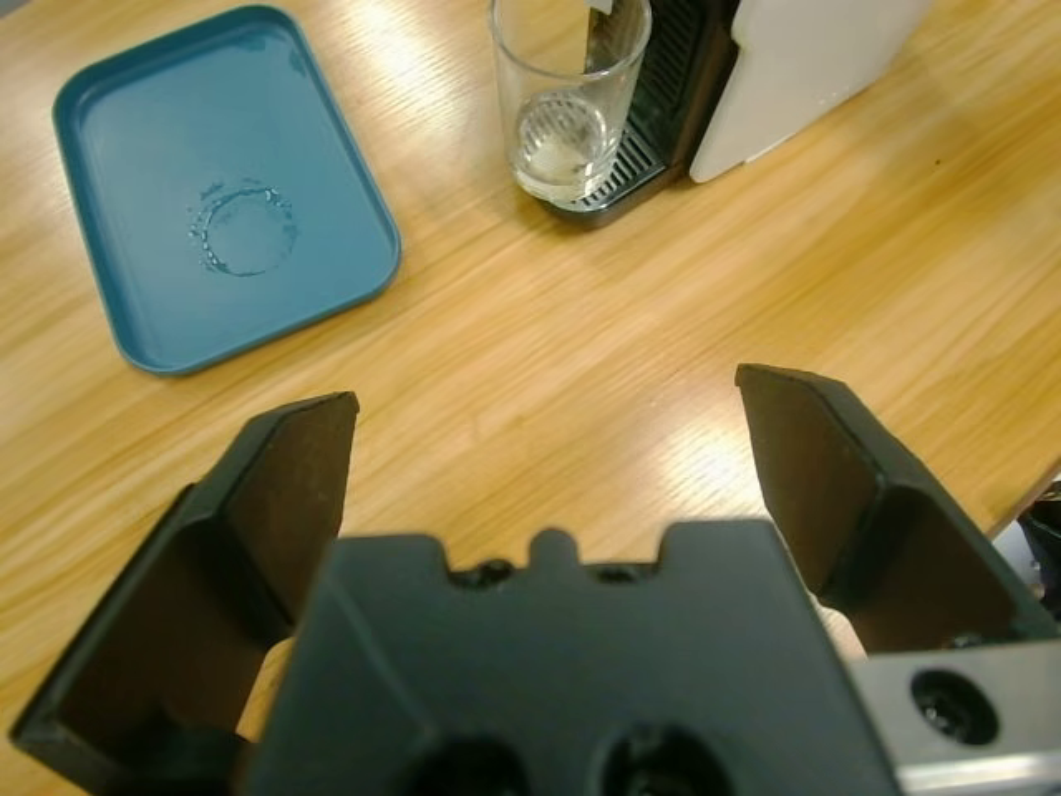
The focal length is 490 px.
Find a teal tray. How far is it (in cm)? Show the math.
Pixel: (224, 183)
Opposite edges: (85, 242), (348, 132)
Span in pixels = √((348 − 85)² + (242 − 132)²) = 285 px
Real span ≈ 17.0 cm
Distance from the camera = focal length × real span / span in pixels = 490 × 17.0 / 285 = 29.2 cm
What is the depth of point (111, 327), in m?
0.27
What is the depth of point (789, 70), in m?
0.26
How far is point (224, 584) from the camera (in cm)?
7.6
